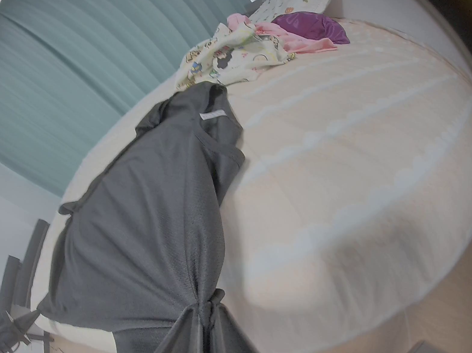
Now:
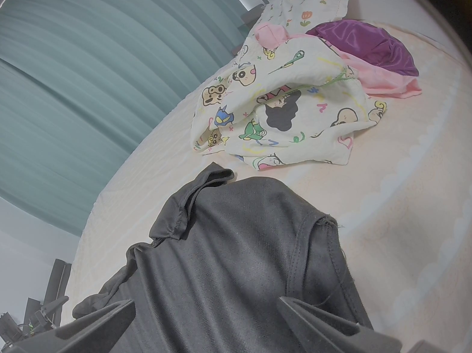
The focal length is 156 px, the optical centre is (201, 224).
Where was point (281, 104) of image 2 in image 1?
[224, 56]
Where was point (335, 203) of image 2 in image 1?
[241, 91]
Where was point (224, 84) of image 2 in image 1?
[200, 49]
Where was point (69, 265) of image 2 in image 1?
[51, 226]
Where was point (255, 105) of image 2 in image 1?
[212, 58]
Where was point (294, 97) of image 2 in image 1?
[230, 51]
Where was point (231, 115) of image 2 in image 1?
[200, 65]
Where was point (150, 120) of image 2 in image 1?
[146, 88]
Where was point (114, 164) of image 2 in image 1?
[106, 126]
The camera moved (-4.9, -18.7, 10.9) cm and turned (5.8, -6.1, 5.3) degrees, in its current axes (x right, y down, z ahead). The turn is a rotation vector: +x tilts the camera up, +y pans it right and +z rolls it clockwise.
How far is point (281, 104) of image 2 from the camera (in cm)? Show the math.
Same point in image 1: (224, 56)
Lens distortion: too large to triangulate
Depth ≈ 13.5 cm
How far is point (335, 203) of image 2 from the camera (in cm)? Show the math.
Same point in image 1: (241, 91)
Lens distortion: too large to triangulate
Depth ≈ 11.1 cm
